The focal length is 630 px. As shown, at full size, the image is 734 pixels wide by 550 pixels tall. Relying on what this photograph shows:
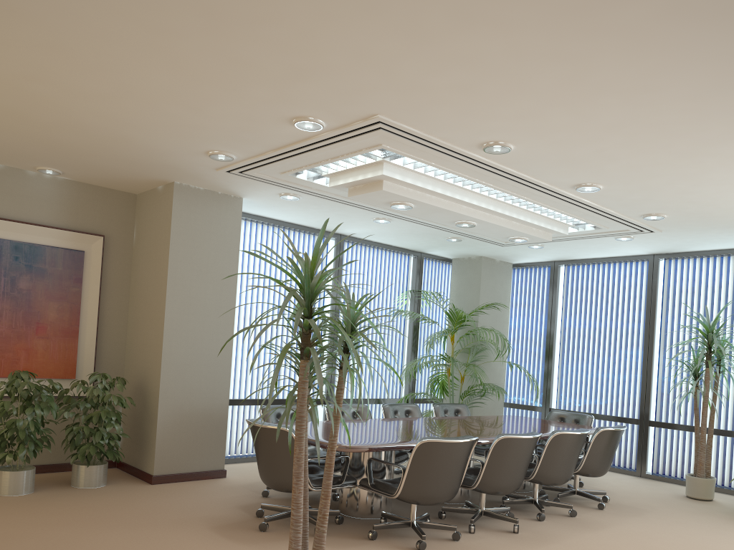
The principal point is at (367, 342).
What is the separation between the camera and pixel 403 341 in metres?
9.69

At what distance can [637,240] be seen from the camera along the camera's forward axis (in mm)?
7744

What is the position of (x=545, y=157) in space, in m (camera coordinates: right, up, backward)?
(1.36, 1.42, -4.84)

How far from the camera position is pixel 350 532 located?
5.09m

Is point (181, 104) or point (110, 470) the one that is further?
point (110, 470)

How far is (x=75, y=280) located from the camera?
6590mm

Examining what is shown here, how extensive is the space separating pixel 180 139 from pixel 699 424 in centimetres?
714

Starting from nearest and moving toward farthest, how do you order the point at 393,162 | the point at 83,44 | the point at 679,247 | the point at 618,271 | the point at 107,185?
the point at 83,44 < the point at 393,162 < the point at 107,185 < the point at 679,247 < the point at 618,271

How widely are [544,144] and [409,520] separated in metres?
3.06

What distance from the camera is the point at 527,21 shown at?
2922 mm

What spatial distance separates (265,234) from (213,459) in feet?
9.56

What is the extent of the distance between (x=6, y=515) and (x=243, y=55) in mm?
3907

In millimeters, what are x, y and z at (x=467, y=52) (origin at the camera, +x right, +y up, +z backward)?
(520, 1495, -3261)

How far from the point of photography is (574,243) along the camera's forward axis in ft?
26.9

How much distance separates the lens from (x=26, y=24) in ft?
10.7

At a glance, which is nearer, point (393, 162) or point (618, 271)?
point (393, 162)

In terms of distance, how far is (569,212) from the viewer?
655cm

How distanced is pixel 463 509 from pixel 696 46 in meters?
3.98

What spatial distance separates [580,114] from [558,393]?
6.34 m

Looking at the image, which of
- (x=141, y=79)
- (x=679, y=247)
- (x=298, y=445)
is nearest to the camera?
(x=298, y=445)

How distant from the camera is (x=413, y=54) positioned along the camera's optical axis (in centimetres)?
332

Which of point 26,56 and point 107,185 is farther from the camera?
point 107,185

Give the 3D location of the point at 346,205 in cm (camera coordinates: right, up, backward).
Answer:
(-22, 148, -683)
